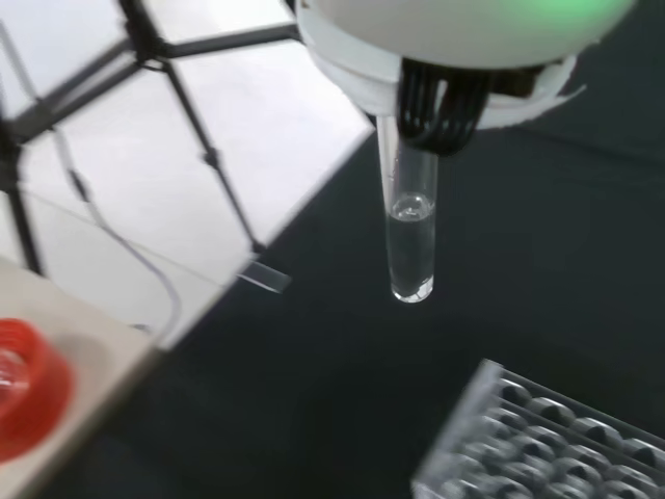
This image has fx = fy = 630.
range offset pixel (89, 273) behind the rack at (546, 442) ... 1015 millimetres
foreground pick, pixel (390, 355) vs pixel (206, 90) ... pixel (390, 355)
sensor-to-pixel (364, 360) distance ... 451 millimetres
